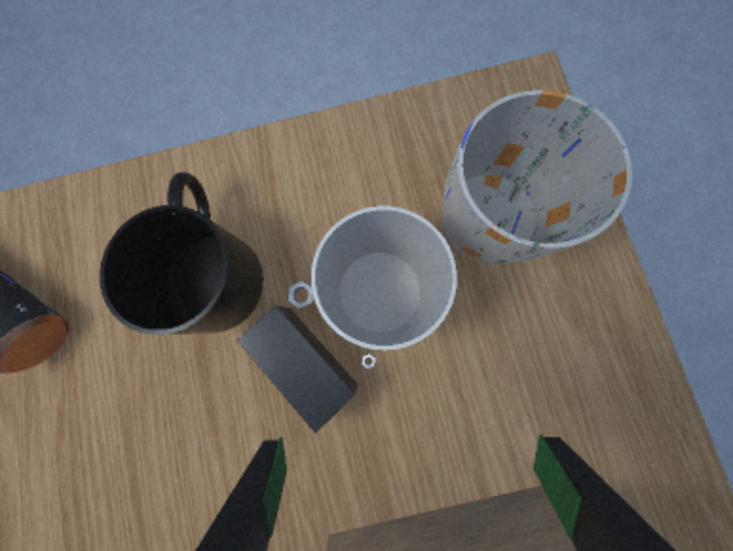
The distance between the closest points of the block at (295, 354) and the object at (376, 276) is 2.4 cm.
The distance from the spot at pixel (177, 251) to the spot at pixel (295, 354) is 14.3 cm.
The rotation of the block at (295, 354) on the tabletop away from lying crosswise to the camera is 46°.
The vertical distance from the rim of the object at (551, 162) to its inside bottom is 9.3 cm.
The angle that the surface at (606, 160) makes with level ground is 89°.
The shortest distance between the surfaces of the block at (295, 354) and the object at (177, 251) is 1.9 cm.
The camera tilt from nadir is 8°.
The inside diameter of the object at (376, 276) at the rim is 7.8 cm.
